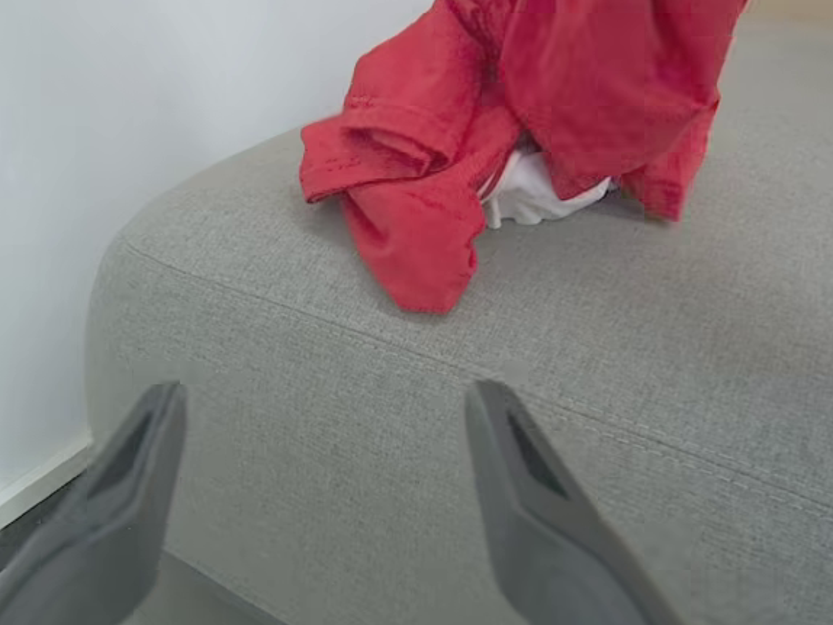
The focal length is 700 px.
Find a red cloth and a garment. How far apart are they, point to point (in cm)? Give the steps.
Red cloth: pixel (573, 54), depth: about 30.9 cm
Garment: pixel (523, 199), depth: about 37.0 cm
Gap across the image: about 5.0 cm
Depth gap = 37.0 - 30.9 = 6.1 cm
Straight-line distance = sqrt(gap across the image^2 + depth gap^2) = sqrt(5.0^2 + 6.1^2) = 7.9 cm
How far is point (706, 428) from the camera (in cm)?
29.3
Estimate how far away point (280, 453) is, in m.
0.384
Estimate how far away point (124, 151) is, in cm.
58.6
